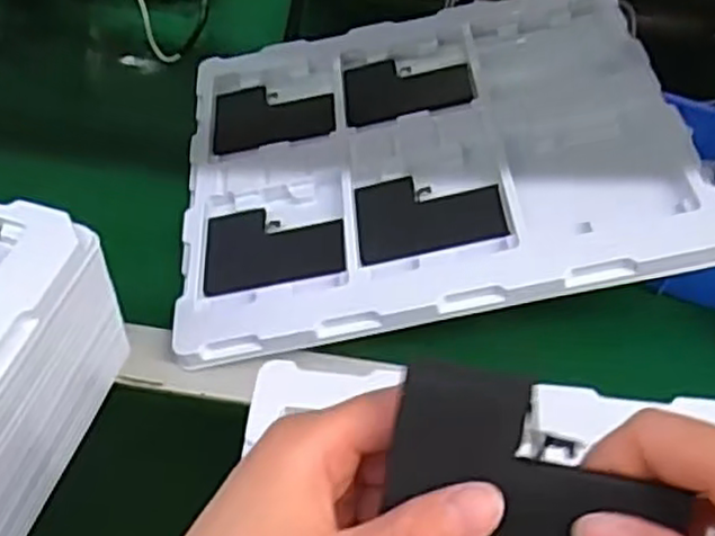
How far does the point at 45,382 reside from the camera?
38.4 cm

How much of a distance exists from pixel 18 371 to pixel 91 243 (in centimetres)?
7.1

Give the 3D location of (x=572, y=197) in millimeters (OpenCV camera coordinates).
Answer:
(127, -42, 469)

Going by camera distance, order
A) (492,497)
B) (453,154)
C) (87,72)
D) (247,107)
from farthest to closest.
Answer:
(87,72), (247,107), (453,154), (492,497)

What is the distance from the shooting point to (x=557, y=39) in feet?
1.810

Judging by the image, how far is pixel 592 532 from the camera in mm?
230

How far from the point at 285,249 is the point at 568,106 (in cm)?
23.0

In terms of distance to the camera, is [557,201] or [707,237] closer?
[707,237]

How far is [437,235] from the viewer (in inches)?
19.01

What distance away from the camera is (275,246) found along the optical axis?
603 mm

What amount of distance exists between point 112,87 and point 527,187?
0.434 metres

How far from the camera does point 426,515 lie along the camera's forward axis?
23.1cm

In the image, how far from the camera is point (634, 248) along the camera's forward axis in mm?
428

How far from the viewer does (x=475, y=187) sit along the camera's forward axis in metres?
0.498

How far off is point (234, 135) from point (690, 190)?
0.313m

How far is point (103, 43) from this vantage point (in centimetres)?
72.6

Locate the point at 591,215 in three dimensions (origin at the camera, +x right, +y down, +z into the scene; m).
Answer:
(0.134, -0.030, 0.455)

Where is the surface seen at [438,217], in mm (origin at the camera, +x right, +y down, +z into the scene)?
(50, -31, 490)

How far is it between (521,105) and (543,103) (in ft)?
0.046

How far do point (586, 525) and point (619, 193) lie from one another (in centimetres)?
27.6

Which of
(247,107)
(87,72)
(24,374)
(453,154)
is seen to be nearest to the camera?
(24,374)

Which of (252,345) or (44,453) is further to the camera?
(252,345)
